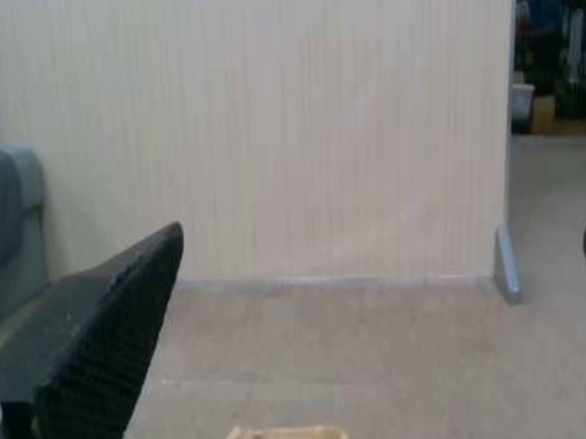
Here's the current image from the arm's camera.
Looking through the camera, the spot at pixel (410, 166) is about 1.15 metres away.
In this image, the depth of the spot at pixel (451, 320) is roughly 0.98 metres.
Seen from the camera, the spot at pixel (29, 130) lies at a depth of 1.26 metres.
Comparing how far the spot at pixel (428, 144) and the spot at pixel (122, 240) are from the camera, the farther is the spot at pixel (122, 240).
